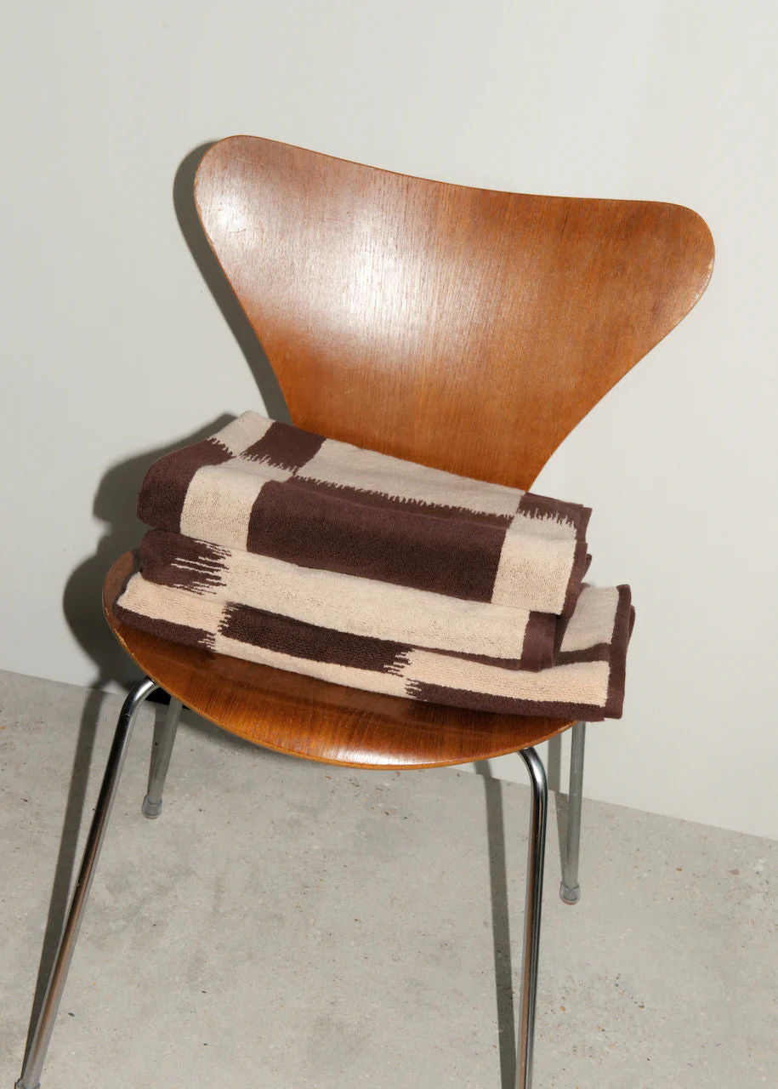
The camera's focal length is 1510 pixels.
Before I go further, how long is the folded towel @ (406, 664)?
39.3 cm.
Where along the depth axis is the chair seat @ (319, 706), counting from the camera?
115.6 cm.
